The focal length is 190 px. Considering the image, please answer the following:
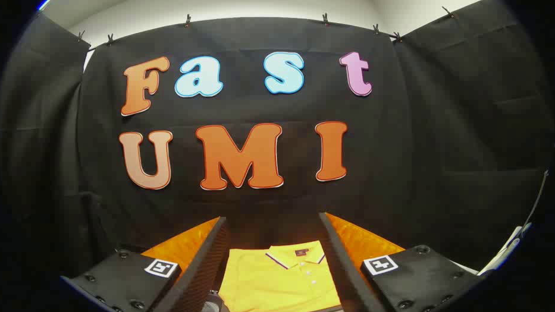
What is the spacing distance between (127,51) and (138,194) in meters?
0.98

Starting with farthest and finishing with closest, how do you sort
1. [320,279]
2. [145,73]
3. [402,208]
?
[402,208] > [145,73] > [320,279]

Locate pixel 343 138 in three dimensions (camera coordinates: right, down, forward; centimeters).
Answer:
(31.2, -9.0, 88.2)

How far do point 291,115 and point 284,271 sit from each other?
0.70m

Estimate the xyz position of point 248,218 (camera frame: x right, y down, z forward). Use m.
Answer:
(-0.134, 0.336, 0.860)

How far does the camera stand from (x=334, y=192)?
0.89 meters

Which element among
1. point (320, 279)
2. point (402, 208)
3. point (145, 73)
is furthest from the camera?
point (402, 208)

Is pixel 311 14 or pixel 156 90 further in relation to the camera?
pixel 311 14

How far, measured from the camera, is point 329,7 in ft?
3.18

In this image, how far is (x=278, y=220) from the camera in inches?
34.40

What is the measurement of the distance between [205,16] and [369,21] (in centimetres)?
119.6

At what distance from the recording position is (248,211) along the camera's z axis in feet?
2.81

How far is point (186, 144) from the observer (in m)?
0.81

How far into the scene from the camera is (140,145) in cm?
78.5

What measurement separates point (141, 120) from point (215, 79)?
1.459 feet

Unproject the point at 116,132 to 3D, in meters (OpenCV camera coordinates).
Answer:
(-0.858, -0.118, 0.767)

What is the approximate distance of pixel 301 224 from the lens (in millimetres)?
885

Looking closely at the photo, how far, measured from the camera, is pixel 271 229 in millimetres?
874

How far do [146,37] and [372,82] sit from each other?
138.1cm

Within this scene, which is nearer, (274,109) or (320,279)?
(320,279)

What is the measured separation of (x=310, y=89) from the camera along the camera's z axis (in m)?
0.86

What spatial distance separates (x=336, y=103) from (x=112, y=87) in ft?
4.09
